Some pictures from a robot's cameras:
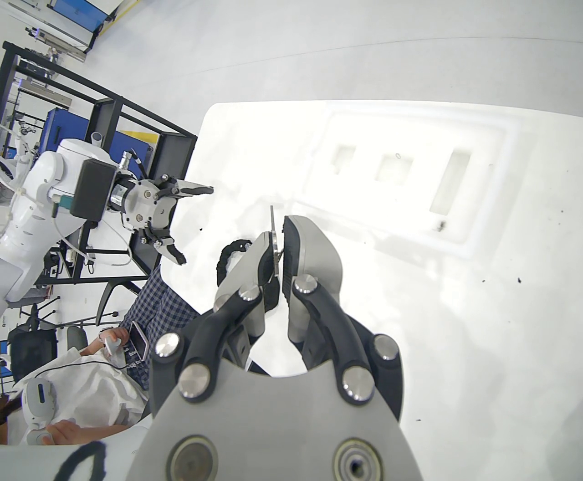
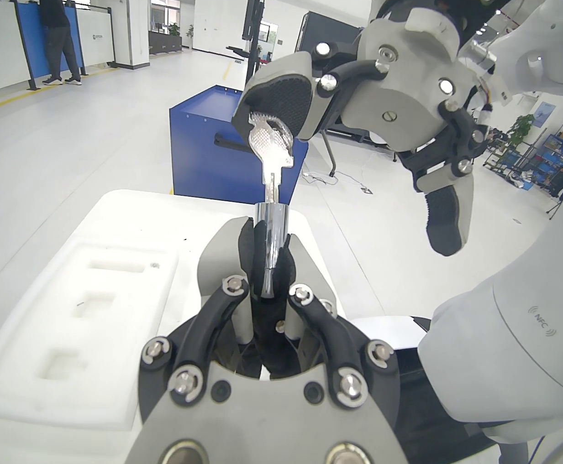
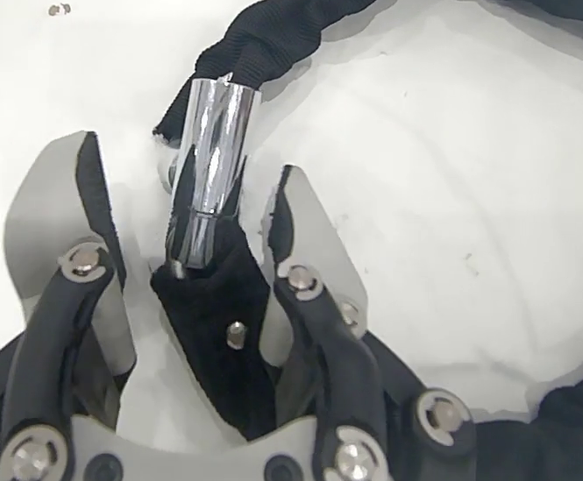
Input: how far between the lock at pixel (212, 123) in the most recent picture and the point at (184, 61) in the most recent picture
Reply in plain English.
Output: Around 51 mm, point to point.
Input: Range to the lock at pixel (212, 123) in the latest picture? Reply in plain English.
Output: 105 mm or so.
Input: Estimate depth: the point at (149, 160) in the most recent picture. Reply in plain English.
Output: I'd say 133 mm.
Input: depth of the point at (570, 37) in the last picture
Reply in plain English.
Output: 159 mm or so.
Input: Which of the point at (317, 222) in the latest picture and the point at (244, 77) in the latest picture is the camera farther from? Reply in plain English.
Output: The point at (244, 77) in the latest picture lies farther out.
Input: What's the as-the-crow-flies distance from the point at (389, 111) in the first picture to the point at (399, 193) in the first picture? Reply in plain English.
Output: Approximately 149 mm.
